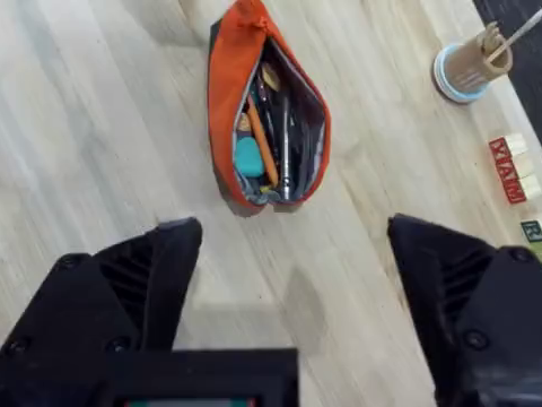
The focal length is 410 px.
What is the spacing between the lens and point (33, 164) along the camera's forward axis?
16.35 inches

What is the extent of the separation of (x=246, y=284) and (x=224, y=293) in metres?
0.026

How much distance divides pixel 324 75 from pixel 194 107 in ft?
0.546

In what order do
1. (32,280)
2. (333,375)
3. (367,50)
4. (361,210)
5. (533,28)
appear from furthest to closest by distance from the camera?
(533,28)
(367,50)
(361,210)
(333,375)
(32,280)

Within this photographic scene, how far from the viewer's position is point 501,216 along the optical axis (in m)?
0.545

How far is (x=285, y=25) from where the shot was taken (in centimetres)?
50.4

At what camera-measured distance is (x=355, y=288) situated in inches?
18.88

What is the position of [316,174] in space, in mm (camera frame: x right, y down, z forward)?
(44, -28, 395)

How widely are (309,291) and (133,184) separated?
22.2 centimetres

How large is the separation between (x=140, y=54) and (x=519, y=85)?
177.0cm

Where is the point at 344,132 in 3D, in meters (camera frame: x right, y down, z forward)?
(0.091, -0.087, 0.504)

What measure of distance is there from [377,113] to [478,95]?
0.144 metres

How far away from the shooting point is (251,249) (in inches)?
17.97

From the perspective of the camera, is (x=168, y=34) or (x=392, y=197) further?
(x=392, y=197)

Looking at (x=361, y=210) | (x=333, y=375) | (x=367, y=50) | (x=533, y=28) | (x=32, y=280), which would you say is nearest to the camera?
(x=32, y=280)

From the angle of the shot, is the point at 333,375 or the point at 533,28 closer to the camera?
the point at 333,375

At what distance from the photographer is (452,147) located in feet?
1.772

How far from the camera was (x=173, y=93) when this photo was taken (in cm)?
45.8

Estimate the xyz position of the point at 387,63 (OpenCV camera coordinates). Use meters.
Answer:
(0.154, -0.184, 0.533)

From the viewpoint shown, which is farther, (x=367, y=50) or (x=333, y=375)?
(x=367, y=50)

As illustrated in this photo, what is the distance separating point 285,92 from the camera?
1.460 ft

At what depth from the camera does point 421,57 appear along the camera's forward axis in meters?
0.548

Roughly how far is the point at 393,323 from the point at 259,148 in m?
0.260
